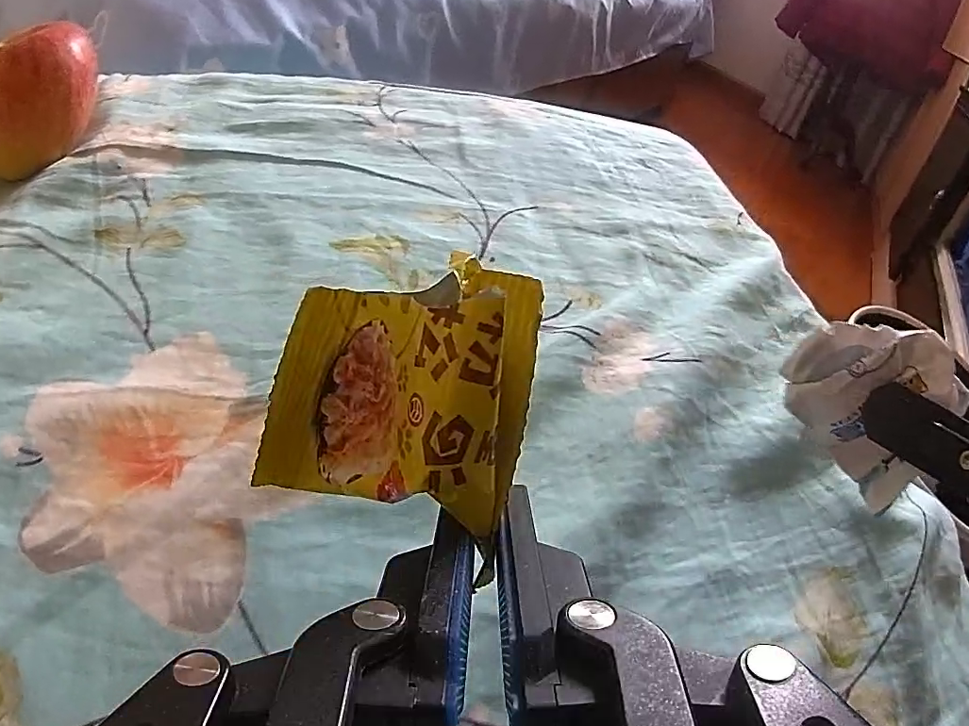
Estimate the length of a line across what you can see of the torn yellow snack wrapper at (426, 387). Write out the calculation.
True size ≈ 4.9 cm
Edges: (283, 348), (526, 415)
Size in the image = √((526 − 283)² + (415 − 348)²) = 252 px
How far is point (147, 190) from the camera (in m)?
0.243
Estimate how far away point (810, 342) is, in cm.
15.3
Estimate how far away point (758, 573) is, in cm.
17.2
